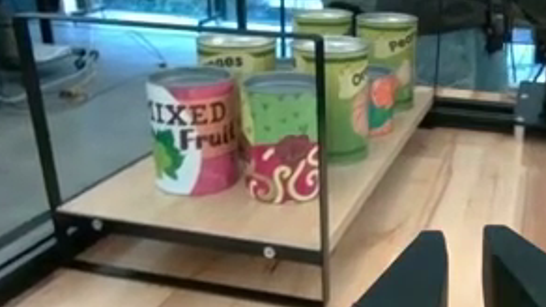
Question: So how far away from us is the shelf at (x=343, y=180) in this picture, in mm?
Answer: About 489 mm from the camera.

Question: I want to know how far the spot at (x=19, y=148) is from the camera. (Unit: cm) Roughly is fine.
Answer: The spot at (x=19, y=148) sits about 303 cm away.

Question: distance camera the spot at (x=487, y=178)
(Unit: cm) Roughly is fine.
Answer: About 59 cm.

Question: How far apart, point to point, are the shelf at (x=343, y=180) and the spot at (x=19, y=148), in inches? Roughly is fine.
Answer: Roughly 110 in.

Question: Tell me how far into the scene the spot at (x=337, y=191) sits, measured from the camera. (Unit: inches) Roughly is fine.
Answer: The depth is 18 in.

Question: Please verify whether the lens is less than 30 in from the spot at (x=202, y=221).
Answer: yep

